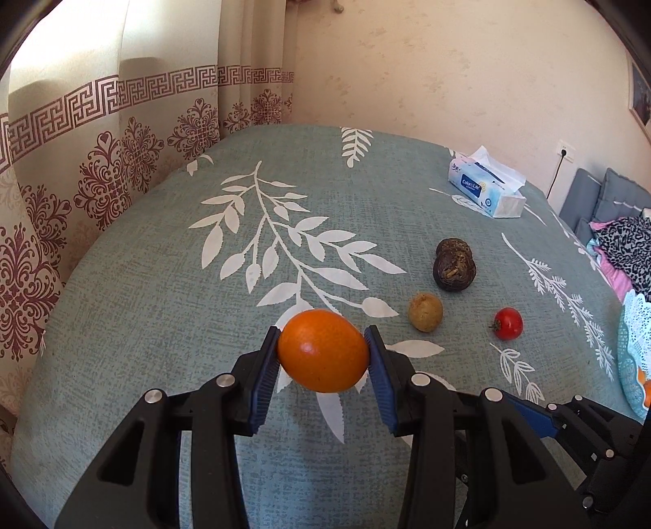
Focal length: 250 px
Need to know the nearer one: the spot at column 365, row 319 or the spot at column 308, row 412. The spot at column 308, row 412.
Report the point-to-point distance between the spot at column 328, row 201 and the spot at column 266, row 259. ~116 mm.
Which of these two is further from the camera: the spot at column 376, row 215, the spot at column 266, row 259? The spot at column 376, row 215.
depth of the spot at column 156, row 148 ~361 mm.
what's the real distance the spot at column 365, row 319 to the spot at column 156, row 148 ~475 mm.
Give me the depth of the spot at column 328, row 201. ~288 mm.
